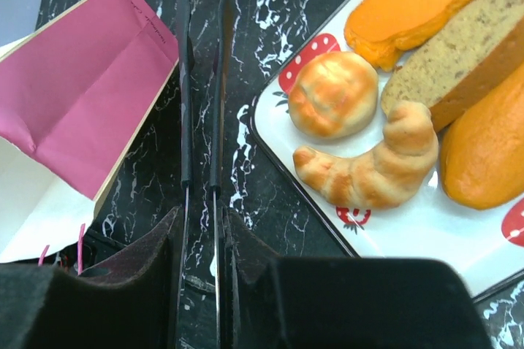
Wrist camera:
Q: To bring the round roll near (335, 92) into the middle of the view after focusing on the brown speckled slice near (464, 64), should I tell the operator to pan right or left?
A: Left
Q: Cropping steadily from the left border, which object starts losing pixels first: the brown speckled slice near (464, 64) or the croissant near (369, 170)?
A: The croissant
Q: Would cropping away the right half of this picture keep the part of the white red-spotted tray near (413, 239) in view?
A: No
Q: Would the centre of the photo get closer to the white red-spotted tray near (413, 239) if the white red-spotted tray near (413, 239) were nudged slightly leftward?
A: Yes
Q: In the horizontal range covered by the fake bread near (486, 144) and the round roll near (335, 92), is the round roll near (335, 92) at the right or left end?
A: Left
